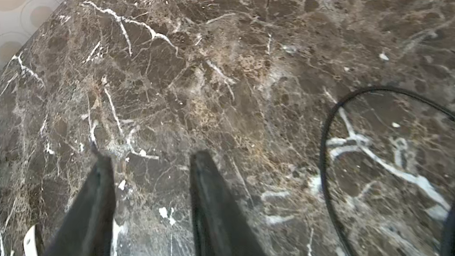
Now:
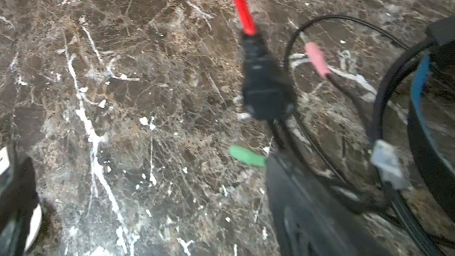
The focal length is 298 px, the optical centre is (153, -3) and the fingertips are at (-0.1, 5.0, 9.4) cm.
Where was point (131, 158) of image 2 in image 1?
out of view
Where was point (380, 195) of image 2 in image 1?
out of view
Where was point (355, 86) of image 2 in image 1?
[416, 193]
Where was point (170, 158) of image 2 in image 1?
out of view
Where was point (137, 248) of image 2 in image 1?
out of view
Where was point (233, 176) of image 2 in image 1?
out of view
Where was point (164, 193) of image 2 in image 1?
out of view
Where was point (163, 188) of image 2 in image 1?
out of view
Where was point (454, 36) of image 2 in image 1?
out of view
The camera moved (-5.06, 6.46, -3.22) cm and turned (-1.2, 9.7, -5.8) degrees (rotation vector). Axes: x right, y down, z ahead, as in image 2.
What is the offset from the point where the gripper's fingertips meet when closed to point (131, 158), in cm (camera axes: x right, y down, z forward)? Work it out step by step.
Same point in image 1: out of view, so can't triangulate
Estimated depth ≈ 31.2 cm
Right of the camera ≈ -2.2 cm
Down from the camera ≈ 15.7 cm
From the fingertips = (right, down, depth) − fingertips = (-2.2, 15.7, 31.2) − (-0.1, 5.0, 9.4) = (-2.1, 10.7, 21.8) cm
Between the fingers? no
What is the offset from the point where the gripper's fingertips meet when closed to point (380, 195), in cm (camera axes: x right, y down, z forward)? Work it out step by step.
Same point in image 1: out of view, so can't triangulate
Estimated depth ≈ 22.2 cm
Right of the camera ≈ 17.0 cm
Down from the camera ≈ 13.8 cm
From the fingertips = (right, down, depth) − fingertips = (17.0, 13.8, 22.2) − (-0.1, 5.0, 9.4) = (17.1, 8.8, 12.8) cm
Between the fingers? no
